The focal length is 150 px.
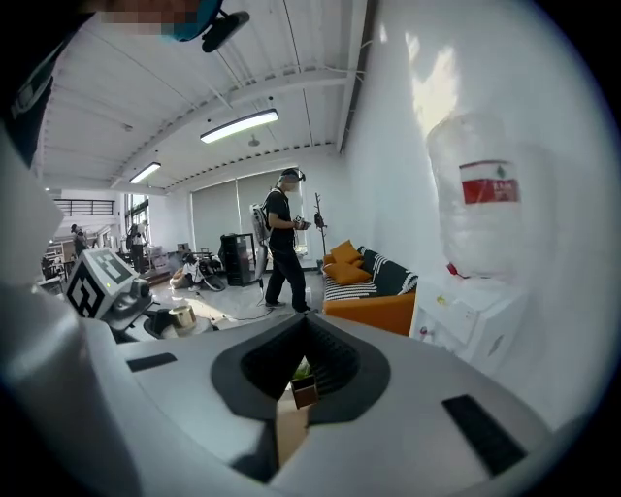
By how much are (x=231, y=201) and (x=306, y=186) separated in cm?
198.4

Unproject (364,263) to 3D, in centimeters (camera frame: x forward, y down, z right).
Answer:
(197.0, 25.8, 74.9)

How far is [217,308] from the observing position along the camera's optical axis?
1.87 m

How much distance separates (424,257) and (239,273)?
9.805 ft

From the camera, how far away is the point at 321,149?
2967mm

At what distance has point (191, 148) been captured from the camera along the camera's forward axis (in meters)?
2.06

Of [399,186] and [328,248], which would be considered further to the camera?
[328,248]

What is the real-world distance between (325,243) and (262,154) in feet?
8.48

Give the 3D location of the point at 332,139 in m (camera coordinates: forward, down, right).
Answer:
(2.699, -2.252, 0.456)

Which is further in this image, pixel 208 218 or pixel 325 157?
pixel 208 218

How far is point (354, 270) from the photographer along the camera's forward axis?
1681 millimetres

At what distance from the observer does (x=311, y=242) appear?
3309mm

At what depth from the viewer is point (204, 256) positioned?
3.35 meters

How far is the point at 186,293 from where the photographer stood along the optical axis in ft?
7.66

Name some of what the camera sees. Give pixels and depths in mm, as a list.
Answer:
- plant (304, 371): 410 mm

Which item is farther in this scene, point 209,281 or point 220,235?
point 220,235

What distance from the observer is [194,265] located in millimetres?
2493

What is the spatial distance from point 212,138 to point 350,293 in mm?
2671
